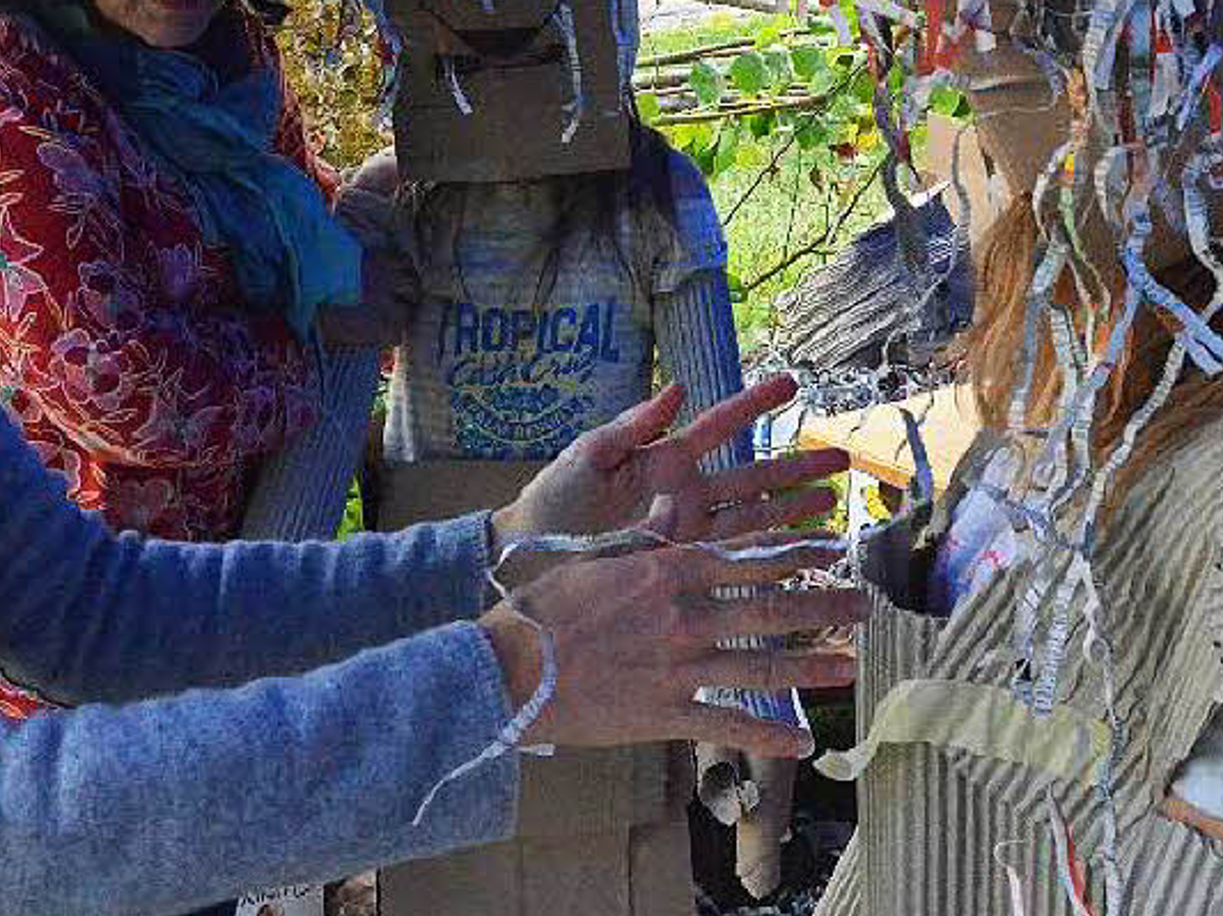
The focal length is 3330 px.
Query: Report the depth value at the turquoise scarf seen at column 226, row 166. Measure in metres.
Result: It's roughly 2.117 m from the lens.
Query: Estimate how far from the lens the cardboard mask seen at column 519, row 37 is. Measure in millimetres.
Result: Its depth is about 2074 mm.
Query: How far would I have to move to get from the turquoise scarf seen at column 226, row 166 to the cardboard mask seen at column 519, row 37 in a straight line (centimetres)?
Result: I get 20.5 cm.
